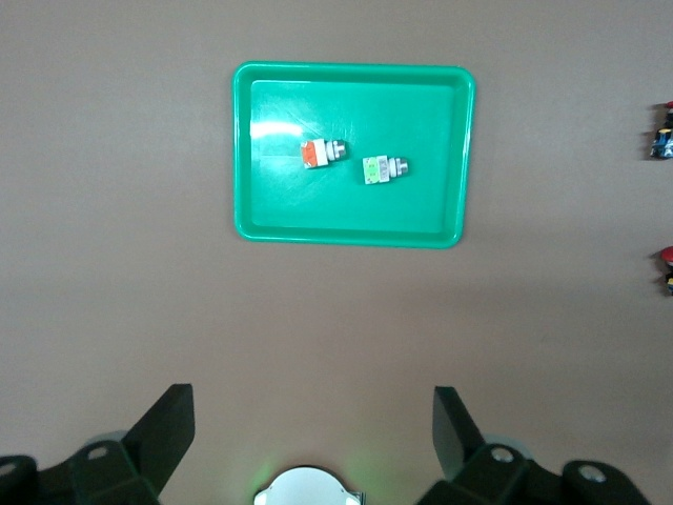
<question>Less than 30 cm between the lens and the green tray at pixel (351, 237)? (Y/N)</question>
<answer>N.</answer>
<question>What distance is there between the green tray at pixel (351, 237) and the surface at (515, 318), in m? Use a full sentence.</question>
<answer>Between the green tray at pixel (351, 237) and the surface at (515, 318), the distance is 0.294 m.</answer>
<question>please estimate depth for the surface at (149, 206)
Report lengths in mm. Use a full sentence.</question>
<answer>The surface at (149, 206) lies at roughly 628 mm from the camera.</answer>
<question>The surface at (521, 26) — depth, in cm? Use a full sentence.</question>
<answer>The distance from the camera to the surface at (521, 26) is 55.9 cm.</answer>
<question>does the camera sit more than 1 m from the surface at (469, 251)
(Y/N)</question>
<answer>N.</answer>
